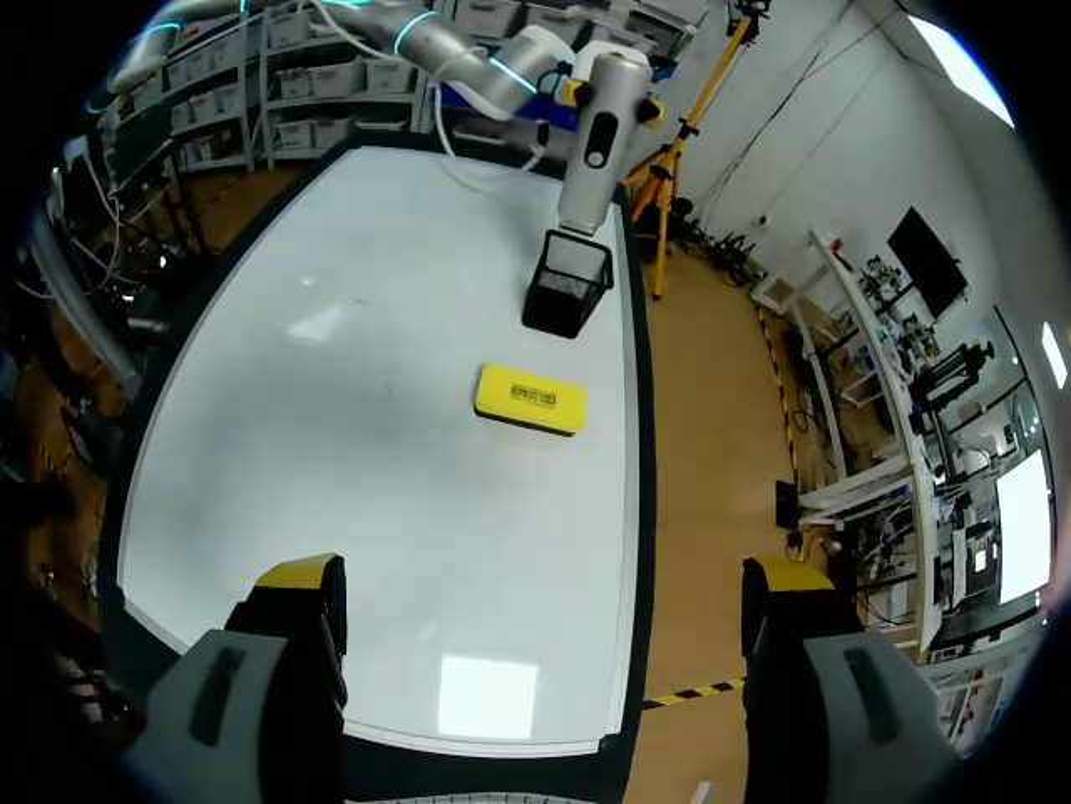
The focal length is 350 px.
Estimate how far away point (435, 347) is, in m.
0.369
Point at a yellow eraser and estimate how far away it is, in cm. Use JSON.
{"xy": [511, 394], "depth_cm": 34.2}
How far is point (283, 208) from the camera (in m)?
0.396
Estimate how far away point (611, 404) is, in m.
0.403
